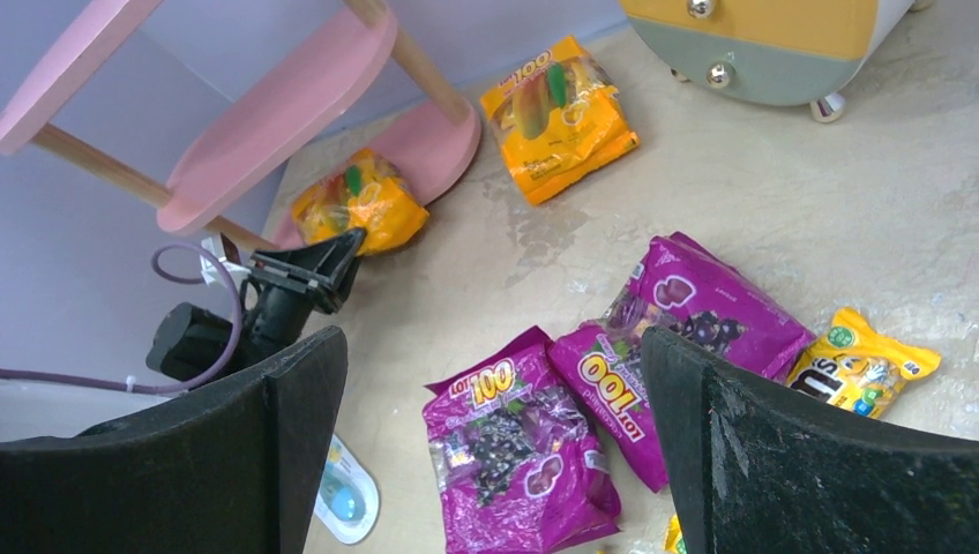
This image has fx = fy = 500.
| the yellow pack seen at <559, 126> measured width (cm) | 13.3 |
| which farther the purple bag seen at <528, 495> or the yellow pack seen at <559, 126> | yellow pack |
